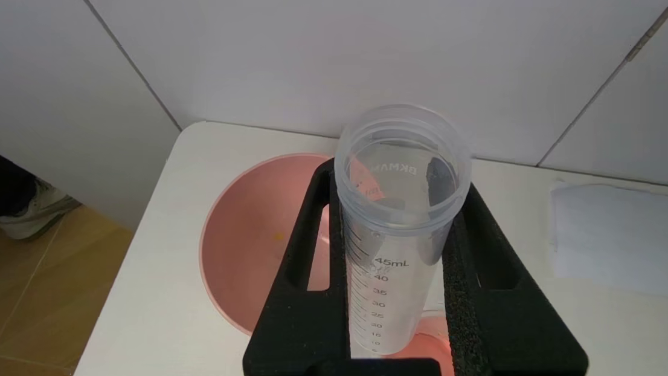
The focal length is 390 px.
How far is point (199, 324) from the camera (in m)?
0.343
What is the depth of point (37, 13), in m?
0.311
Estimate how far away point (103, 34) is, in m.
0.325
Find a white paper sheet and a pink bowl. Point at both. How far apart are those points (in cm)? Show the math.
White paper sheet: at (646, 242), depth ≈ 36.6 cm
Pink bowl: at (252, 217), depth ≈ 34.8 cm
Gap across the image ≈ 36.9 cm
Depth gap = 36.6 − 34.8 = 1.8 cm
Straight-line distance = √(gap across the image² + depth gap²) = √(36.9² + 1.8²) = 36.9 cm
